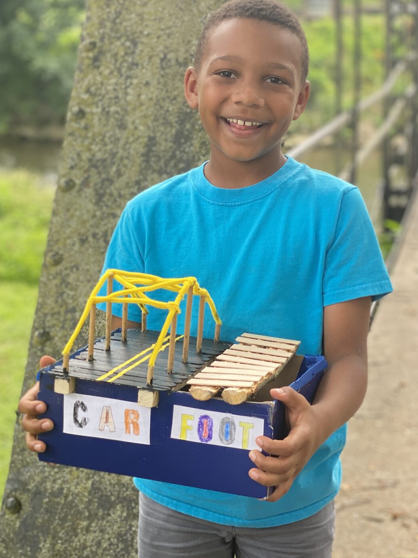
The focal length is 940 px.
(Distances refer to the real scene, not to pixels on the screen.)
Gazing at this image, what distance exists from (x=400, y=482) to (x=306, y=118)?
1580cm

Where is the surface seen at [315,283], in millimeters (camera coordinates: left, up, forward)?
(-174, -7, 1549)

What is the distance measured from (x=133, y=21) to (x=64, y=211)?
465 millimetres

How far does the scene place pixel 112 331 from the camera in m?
1.66

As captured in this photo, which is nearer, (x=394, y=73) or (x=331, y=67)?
(x=394, y=73)

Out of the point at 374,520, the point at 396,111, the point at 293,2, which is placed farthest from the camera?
the point at 293,2

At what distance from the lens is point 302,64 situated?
5.17 feet

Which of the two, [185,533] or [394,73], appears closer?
[185,533]

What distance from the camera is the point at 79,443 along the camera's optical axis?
4.80 ft

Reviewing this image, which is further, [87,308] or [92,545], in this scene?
[92,545]

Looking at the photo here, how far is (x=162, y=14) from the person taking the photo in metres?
2.14

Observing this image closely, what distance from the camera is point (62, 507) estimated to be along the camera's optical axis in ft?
7.08

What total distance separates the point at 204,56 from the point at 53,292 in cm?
81

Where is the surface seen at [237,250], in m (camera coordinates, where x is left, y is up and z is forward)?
(-0.05, 0.05, 1.57)

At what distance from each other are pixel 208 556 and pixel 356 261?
0.57 meters

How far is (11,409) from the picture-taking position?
718 cm

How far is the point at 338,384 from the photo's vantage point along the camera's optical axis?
1500 millimetres

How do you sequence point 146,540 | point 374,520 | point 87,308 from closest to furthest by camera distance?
point 87,308 < point 146,540 < point 374,520

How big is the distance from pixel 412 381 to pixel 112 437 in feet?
10.5

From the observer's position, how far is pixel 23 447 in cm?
216

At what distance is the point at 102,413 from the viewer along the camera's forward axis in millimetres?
1422

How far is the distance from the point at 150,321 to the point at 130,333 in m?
0.08

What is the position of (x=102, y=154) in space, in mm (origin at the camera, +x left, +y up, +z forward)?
(248, 289, 2183)
